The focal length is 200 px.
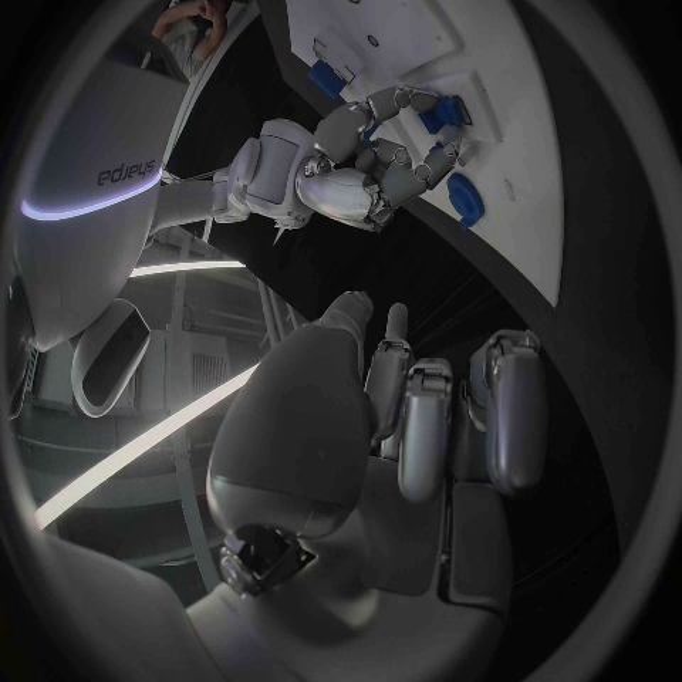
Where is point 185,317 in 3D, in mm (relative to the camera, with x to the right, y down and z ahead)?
(-2122, -264, 2067)

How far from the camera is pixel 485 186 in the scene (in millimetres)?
138

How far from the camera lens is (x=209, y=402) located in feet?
3.960

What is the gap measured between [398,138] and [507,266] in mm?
218

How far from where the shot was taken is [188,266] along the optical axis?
175.7 cm

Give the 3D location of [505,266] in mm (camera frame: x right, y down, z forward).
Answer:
(249, -94, 229)

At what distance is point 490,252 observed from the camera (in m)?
0.248

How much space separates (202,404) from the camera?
1.162 meters

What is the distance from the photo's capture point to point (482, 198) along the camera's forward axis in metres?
0.158

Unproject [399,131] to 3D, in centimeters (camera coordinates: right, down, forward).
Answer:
(7.4, -22.4, 19.2)

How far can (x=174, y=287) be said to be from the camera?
6.736ft

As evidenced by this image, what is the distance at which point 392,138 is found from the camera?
0.208 m

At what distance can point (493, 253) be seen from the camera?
0.793ft
